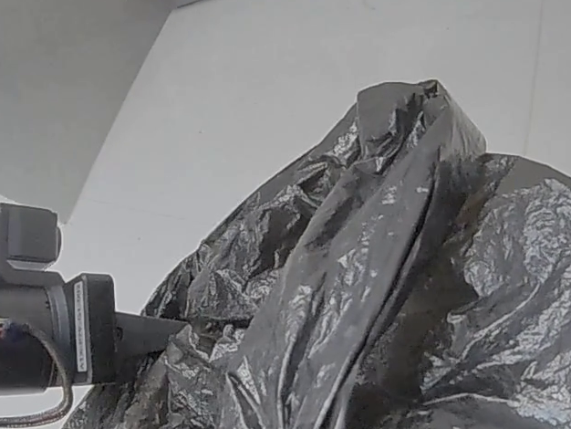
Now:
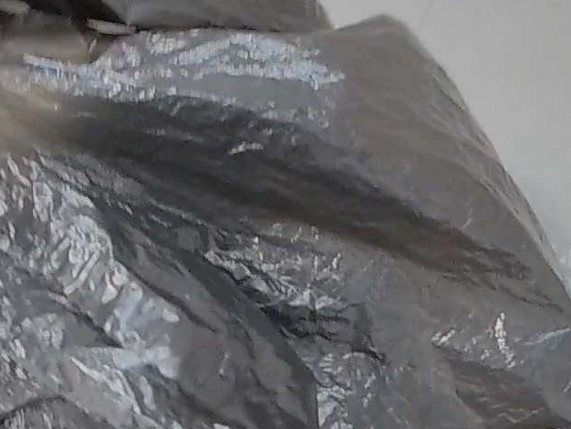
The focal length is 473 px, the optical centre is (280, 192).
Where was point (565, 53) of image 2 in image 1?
out of view
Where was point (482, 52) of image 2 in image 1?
out of view
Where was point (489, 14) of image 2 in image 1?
out of view
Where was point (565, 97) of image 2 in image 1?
out of view
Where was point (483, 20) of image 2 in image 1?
out of view
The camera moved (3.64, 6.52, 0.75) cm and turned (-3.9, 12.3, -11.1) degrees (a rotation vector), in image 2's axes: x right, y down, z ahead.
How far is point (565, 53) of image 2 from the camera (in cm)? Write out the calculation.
Match in image 1: out of view, so can't triangulate
Estimated depth ≈ 41.3 cm
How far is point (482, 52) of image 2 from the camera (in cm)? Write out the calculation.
Match in image 1: out of view, so can't triangulate
Estimated depth ≈ 44.3 cm
